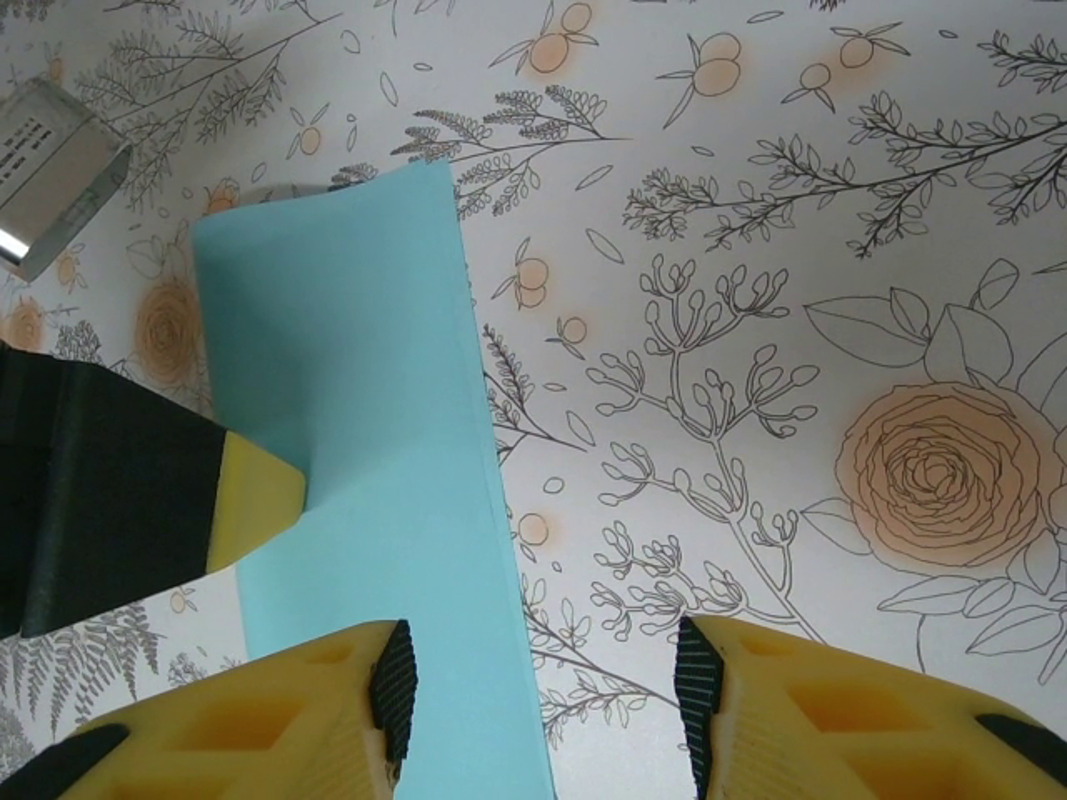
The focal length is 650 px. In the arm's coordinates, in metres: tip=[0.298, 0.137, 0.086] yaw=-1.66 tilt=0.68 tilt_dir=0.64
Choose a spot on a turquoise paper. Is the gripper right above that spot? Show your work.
Turquoise paper: at (345, 362)
Going straight down, the gripper lands at: (686, 557)
Offset right in the picture ≈ -0.108 m
Offset up in the picture ≈ 0.054 m
Picture right, in the arm's axes = (cos(yaw), sin(yaw)) = (cos(-1.66), sin(-1.66)) = (-0.089, -0.996)
Picture up, in the arm's axes = (-sin(yaw), cos(yaw)) = (0.996, -0.089)
Move = offset right · picture right + offset up · picture up = -0.108 · (-0.089, -0.996) + 0.054 · (0.996, -0.089) = (0.063, 0.103) m
New position = tip + move = (0.298, 0.137) + (0.063, 0.103) = (0.361, 0.240) m
Length of the move = √(0.063² + 0.103²) = 0.121 m
Lined up (within 0.02 m)? 0.121 ≥ 0.02, so no
